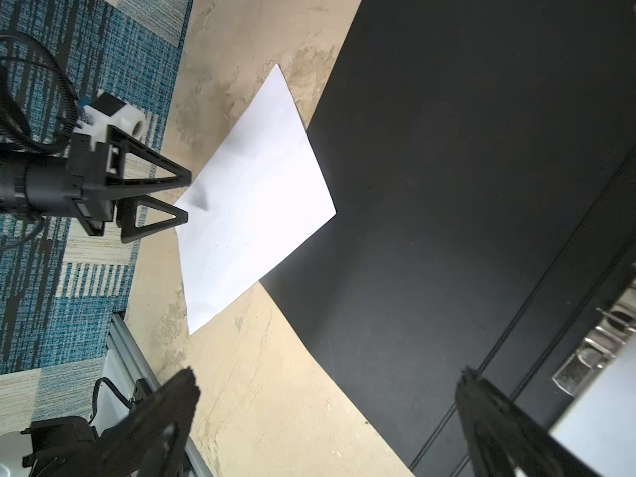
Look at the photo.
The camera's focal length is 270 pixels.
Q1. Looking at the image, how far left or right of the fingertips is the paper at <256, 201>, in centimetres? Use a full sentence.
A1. In the left-right direction, the paper at <256, 201> is displaced from the claw by 8.3 cm left.

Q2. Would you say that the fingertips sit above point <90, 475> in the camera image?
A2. Yes.

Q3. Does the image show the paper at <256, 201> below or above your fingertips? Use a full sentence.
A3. In the image, the paper at <256, 201> is above the fingertips.

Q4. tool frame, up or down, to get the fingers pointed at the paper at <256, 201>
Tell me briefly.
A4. You'd move down.

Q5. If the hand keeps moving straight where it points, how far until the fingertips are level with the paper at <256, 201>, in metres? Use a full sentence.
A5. In the gripper's forward direction, the gap from the tips to the paper at <256, 201> measures 0.249 m.

